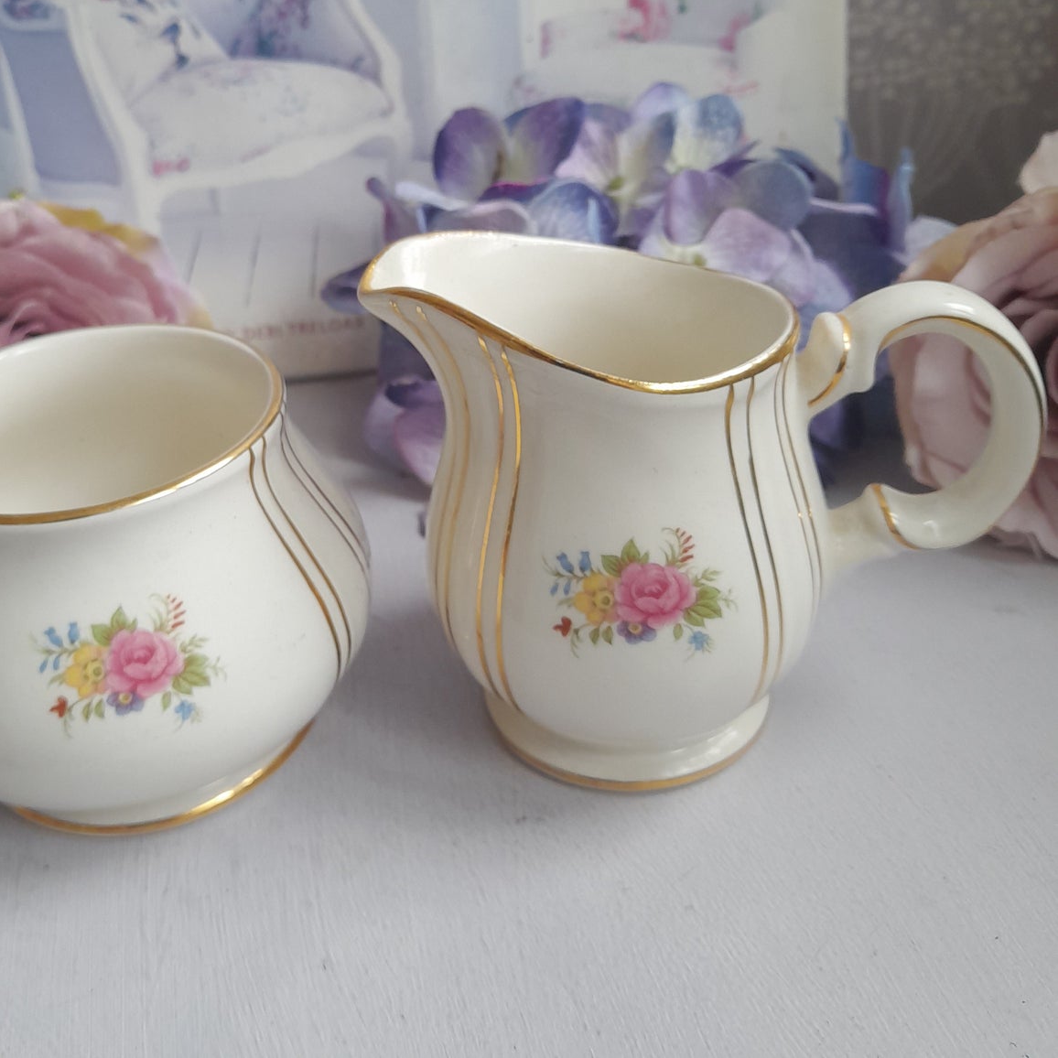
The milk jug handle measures 0.044 metres across.
